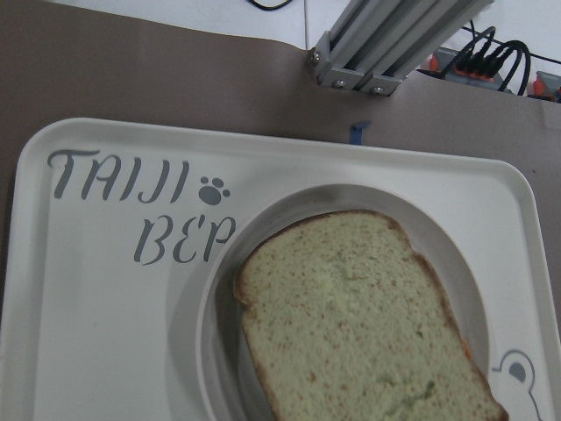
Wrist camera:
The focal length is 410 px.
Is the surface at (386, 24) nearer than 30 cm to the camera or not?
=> yes
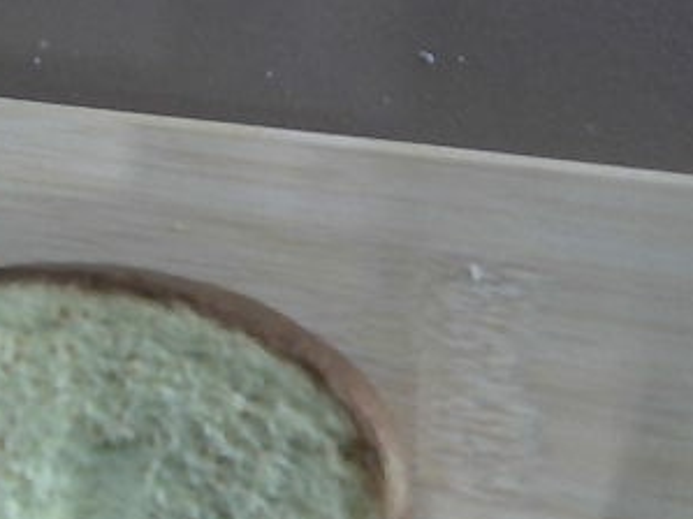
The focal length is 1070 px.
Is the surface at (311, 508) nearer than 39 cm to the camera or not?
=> yes
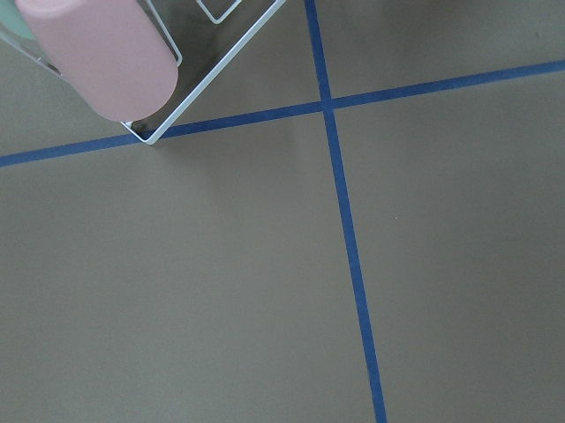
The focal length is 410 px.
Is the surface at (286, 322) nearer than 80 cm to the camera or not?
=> yes
